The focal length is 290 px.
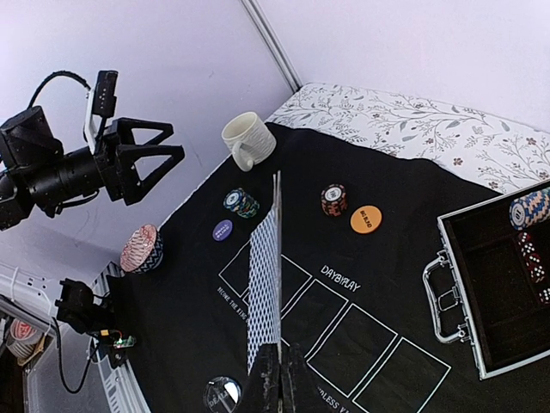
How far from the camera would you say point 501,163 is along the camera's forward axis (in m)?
0.36

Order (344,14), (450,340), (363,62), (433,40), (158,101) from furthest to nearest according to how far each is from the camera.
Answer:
(158,101) → (363,62) → (344,14) → (433,40) → (450,340)

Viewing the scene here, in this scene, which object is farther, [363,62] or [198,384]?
[363,62]

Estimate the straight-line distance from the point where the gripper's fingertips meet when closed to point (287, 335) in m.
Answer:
0.30

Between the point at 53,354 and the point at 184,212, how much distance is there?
0.58 meters

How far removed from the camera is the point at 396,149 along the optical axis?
1.572 ft

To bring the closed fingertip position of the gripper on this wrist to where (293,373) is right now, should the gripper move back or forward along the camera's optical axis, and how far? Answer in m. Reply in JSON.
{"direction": "back", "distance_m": 0.022}

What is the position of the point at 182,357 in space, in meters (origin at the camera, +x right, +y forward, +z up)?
(-0.153, 0.416, -0.247)

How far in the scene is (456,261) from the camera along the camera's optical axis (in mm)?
287

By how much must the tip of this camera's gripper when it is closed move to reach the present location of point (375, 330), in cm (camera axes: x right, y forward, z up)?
(11.8, 22.2, -9.8)

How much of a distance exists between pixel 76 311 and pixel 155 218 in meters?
0.35

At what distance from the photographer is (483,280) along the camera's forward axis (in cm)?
27.8

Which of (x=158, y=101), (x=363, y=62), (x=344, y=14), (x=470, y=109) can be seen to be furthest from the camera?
(x=158, y=101)

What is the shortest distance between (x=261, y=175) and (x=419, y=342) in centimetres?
44.0

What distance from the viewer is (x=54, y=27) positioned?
0.41 meters

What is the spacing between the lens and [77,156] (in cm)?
29.2

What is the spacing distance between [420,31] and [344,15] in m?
0.17

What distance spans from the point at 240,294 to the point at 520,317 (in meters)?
0.39

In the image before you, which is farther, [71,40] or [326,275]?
[71,40]

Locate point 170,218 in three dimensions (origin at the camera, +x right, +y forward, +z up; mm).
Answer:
(-256, 676, -34)

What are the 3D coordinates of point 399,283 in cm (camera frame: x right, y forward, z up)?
(15.4, 33.8, -9.9)

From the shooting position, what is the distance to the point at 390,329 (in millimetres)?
309

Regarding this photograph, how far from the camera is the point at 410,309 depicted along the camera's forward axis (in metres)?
0.31

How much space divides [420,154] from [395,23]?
0.25 meters

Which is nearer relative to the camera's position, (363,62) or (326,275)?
(326,275)

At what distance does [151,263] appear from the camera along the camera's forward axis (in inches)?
21.76

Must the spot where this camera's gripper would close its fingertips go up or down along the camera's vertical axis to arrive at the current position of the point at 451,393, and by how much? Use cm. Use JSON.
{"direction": "down", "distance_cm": 14.8}
